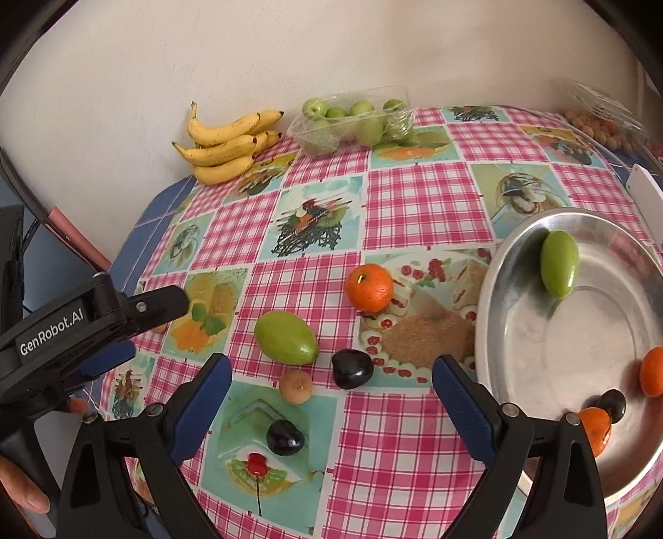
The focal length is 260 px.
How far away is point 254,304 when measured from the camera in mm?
244

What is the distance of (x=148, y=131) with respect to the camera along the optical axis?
0.466 m

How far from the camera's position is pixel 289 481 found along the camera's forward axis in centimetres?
13.6

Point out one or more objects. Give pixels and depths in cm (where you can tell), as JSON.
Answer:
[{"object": "green mango", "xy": [559, 262]}, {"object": "dark plum", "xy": [613, 404]}, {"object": "brown longan", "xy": [295, 387], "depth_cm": 16.1}, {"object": "silver plate", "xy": [519, 266], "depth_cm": 15.5}]

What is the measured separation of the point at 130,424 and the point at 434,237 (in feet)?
0.782

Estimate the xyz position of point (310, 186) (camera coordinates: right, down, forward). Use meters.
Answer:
(-0.028, -0.108, 0.319)

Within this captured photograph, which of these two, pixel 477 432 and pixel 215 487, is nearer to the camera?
pixel 477 432

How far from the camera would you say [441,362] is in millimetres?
98

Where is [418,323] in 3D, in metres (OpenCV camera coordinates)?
(0.064, 0.039, 0.179)

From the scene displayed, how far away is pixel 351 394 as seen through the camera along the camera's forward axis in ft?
0.541

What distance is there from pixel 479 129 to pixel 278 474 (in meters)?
0.466

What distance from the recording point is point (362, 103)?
35.4 centimetres

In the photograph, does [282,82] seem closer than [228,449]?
No

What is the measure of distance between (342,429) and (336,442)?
11 millimetres

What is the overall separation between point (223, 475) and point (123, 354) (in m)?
0.132

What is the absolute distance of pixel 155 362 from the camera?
0.248 metres

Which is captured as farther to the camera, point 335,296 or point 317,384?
point 335,296

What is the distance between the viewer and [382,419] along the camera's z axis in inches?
5.80
